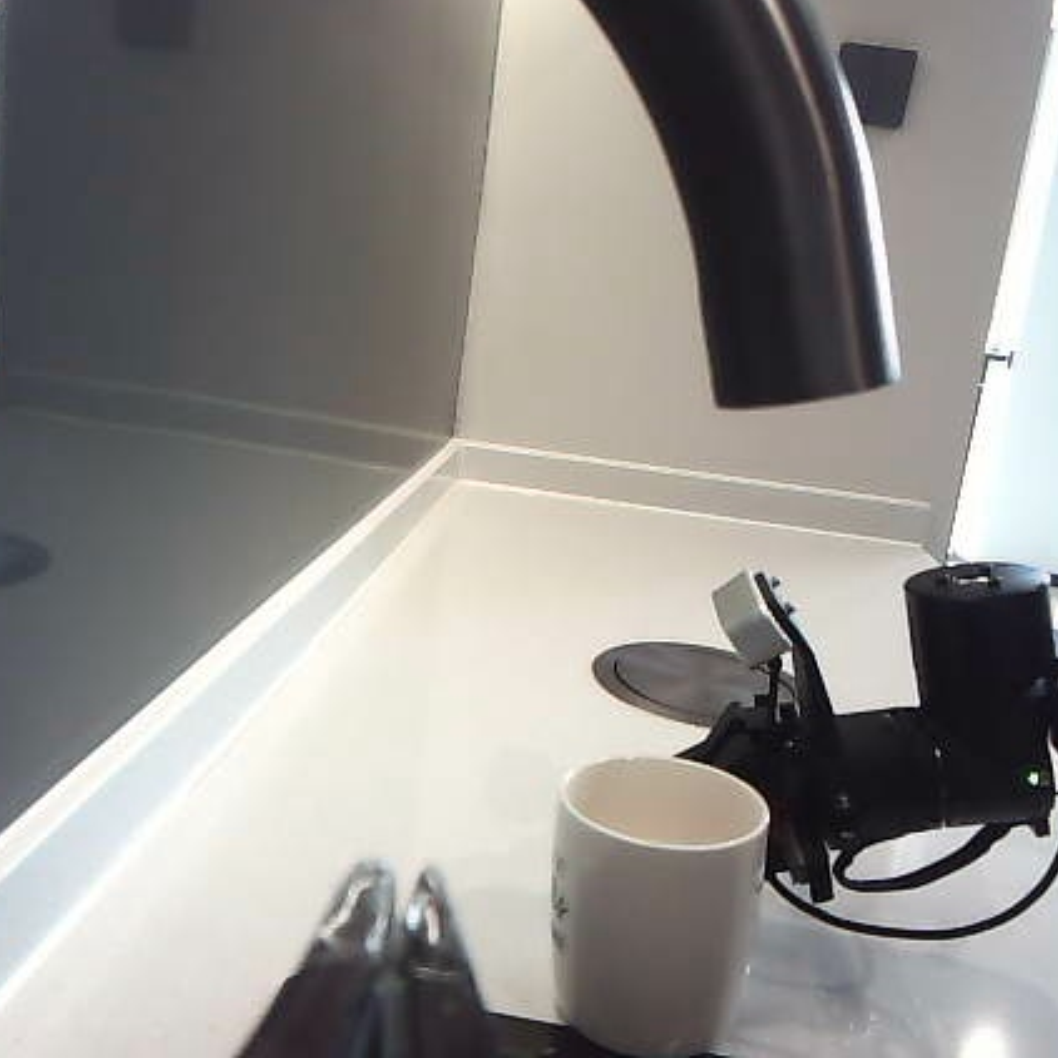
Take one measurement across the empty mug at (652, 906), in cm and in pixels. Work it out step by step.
Real size ~ 8.3 cm
Endpoints: (551, 900), (756, 914)
Size in the image = sqrt((756 - 551)**2 + (914 - 900)**2) = 205 px
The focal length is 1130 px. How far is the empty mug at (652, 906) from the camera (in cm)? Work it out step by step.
Distance from the camera = focal length * real size / size in the image = 1130 * 8.3 / 205 = 45.8 cm
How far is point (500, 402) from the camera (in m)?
1.377
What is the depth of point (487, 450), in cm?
138.3
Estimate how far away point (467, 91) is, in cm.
117.2
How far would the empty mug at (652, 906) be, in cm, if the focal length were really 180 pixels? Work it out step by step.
Distance from the camera = focal length * real size / size in the image = 180 * 8.3 / 205 = 7.3 cm
